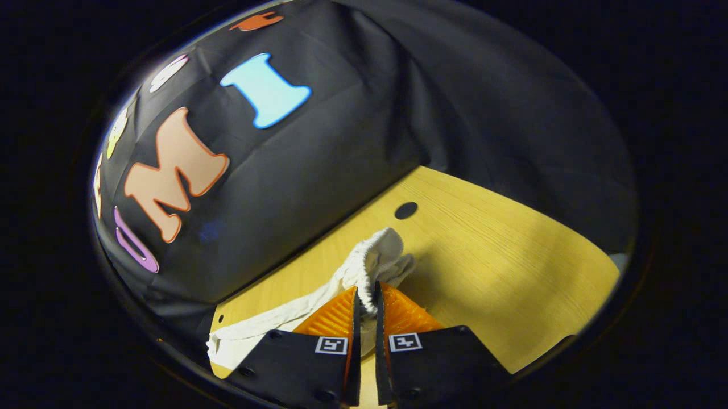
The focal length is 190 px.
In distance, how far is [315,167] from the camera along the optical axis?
1.309 feet

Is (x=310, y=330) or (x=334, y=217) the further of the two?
(x=334, y=217)

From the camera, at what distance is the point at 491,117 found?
367mm

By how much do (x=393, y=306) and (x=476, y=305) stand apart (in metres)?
0.15

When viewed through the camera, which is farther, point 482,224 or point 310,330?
point 482,224

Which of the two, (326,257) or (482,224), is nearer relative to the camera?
(482,224)

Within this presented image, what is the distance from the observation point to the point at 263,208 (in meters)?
0.40

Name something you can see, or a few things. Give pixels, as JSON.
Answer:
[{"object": "gathered elastic waist", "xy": [381, 250]}]

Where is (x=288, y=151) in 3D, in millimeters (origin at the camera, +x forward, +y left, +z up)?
(367, 174, 148)

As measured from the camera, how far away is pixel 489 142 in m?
0.44

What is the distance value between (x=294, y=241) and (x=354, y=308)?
1.350 ft

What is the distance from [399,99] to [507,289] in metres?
0.51

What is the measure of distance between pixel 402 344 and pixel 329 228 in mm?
448

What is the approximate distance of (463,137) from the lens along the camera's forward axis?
1.544 ft

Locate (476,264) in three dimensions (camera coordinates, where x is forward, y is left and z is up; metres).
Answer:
(0.206, -0.154, -0.087)

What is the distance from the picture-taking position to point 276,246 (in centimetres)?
44.9

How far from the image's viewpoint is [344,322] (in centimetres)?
8.2

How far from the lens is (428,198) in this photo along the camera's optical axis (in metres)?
0.38
